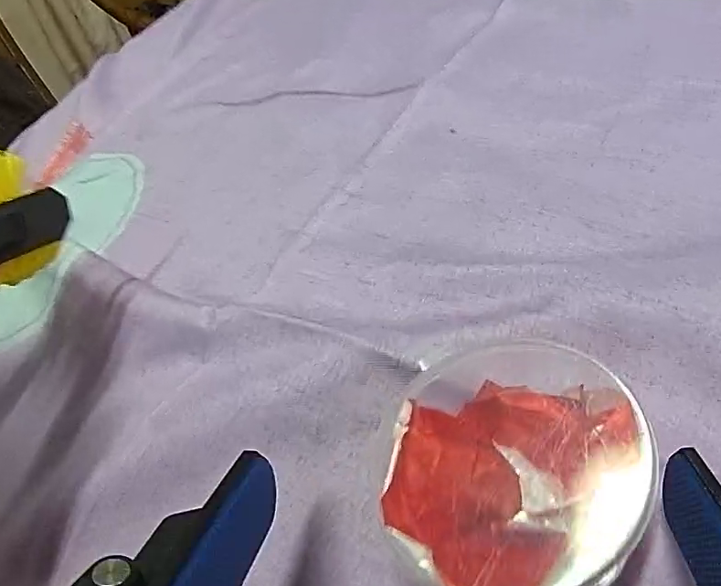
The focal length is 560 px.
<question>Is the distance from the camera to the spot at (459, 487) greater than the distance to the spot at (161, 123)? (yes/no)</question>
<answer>No</answer>
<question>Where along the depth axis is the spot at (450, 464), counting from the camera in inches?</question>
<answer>4 inches</answer>
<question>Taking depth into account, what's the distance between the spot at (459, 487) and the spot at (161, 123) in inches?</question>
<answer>12 inches</answer>
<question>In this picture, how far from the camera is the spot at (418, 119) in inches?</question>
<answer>10 inches</answer>
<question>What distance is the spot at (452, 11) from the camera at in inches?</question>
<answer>13 inches</answer>
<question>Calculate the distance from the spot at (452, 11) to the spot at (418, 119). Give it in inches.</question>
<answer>5 inches</answer>
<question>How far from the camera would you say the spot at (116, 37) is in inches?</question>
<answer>66 inches</answer>
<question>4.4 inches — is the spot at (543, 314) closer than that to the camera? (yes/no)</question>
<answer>No</answer>
